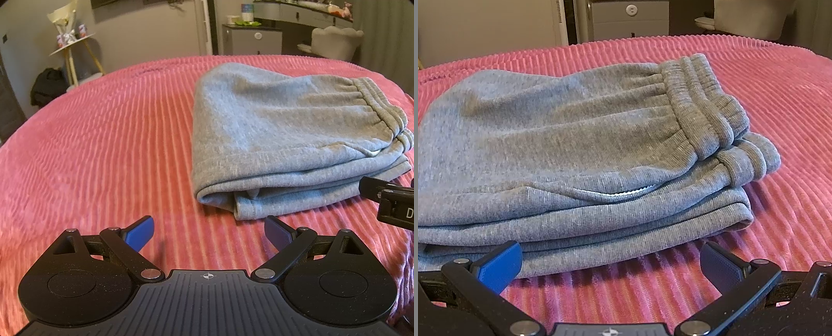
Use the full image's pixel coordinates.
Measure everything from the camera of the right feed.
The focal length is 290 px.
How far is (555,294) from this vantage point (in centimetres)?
20.5

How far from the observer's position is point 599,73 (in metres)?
0.320

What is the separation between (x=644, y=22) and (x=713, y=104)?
1.366 m

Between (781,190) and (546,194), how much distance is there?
20.9 centimetres

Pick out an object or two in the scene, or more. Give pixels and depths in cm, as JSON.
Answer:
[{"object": "cabinet", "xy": [630, 15], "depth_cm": 136.1}, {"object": "chair", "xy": [750, 7], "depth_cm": 119.1}]

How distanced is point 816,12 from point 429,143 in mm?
1815

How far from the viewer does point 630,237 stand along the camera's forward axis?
205 millimetres

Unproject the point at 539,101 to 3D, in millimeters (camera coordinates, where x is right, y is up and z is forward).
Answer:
(-94, 74, 305)

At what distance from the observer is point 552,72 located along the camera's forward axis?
0.475m

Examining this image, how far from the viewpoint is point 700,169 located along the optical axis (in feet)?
0.738

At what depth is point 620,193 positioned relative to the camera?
0.207 m

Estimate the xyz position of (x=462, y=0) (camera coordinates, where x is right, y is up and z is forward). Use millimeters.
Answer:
(-1041, 1108, 1449)

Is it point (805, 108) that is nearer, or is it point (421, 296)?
point (421, 296)

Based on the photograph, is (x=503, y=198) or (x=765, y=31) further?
(x=765, y=31)

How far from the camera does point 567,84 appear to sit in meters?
0.313

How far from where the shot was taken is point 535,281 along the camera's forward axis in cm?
21.2

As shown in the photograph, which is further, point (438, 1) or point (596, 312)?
point (438, 1)

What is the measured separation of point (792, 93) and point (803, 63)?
234 mm
